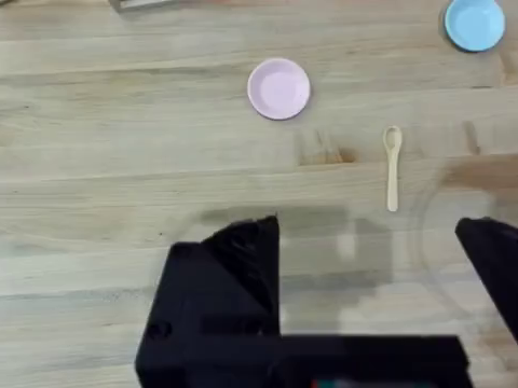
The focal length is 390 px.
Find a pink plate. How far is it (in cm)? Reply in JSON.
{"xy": [278, 87], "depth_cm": 50.2}
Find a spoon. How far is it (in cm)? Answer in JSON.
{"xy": [394, 134], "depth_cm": 50.8}
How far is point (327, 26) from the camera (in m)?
0.518
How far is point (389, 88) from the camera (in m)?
0.514
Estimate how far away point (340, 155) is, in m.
0.504
